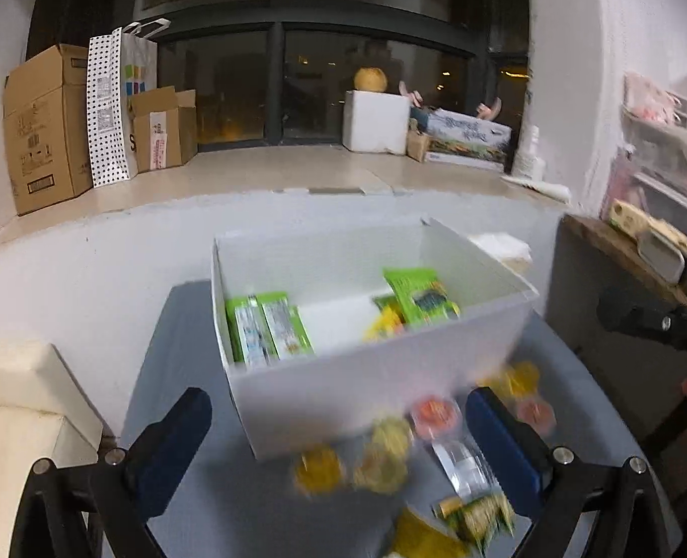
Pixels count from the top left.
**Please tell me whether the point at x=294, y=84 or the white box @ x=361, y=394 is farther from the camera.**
My answer is the point at x=294, y=84.

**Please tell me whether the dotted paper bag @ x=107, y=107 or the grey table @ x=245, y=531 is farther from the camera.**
My answer is the dotted paper bag.

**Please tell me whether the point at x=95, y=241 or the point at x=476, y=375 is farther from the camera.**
My answer is the point at x=95, y=241.

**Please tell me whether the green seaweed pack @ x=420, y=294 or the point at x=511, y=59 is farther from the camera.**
My answer is the point at x=511, y=59.

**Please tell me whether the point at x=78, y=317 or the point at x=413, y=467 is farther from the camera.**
My answer is the point at x=78, y=317.

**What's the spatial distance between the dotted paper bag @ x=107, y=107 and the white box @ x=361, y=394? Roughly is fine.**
roughly 0.78 m

